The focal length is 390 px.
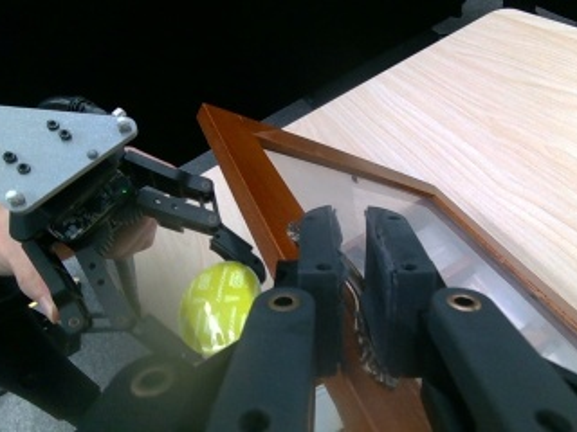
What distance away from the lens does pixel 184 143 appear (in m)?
1.10

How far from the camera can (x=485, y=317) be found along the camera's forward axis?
6.4cm

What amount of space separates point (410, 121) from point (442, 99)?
1.93 inches

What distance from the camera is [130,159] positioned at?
0.751ft

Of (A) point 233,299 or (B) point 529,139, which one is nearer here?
(A) point 233,299

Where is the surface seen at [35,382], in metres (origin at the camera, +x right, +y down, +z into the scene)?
(-0.287, 0.190, 0.463)

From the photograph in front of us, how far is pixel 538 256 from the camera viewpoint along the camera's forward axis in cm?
29.5

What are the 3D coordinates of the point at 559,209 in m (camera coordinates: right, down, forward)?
(0.228, -0.005, 0.313)

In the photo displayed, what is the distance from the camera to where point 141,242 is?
267 mm

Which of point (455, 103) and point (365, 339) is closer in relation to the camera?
point (365, 339)

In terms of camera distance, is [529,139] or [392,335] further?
[529,139]

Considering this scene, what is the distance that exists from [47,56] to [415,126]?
0.81 metres

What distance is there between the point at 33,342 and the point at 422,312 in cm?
48.6

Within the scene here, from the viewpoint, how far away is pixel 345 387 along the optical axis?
0.283 ft

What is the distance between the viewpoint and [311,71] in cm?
116.0

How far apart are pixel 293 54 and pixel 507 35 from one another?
2.344 ft

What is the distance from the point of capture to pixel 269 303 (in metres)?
0.07
